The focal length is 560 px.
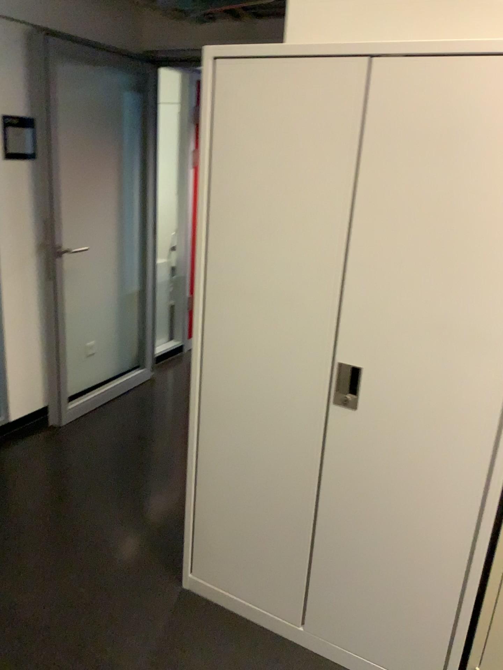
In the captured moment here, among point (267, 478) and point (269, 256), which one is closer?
point (269, 256)

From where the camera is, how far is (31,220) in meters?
2.99

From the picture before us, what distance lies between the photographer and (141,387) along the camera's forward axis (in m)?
3.82

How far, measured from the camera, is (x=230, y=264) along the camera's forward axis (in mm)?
1740

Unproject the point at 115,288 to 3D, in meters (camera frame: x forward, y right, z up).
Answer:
(3.72, -0.90, 0.26)

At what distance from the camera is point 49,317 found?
313cm

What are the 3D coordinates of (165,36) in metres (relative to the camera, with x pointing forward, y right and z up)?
(3.45, -0.53, 1.80)

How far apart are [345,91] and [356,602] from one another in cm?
154

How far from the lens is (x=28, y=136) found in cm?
284

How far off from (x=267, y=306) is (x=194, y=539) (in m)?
1.00

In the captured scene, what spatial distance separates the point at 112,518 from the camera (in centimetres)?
247

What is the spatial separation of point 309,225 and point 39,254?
1.97 meters

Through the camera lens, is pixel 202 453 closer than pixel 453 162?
No

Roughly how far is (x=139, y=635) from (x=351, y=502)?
2.87ft

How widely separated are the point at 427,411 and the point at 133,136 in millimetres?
2785

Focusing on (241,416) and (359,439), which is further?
(241,416)

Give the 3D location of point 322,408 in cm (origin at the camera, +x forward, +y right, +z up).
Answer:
(169, 22, -24)

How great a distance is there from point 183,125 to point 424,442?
3.36 metres

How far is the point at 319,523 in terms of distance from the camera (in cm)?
180

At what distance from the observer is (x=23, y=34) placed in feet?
8.78

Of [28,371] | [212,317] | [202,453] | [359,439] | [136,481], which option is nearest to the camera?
[359,439]

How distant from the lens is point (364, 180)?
1.47m

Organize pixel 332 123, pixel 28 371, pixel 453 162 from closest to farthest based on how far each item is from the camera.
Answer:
pixel 453 162, pixel 332 123, pixel 28 371
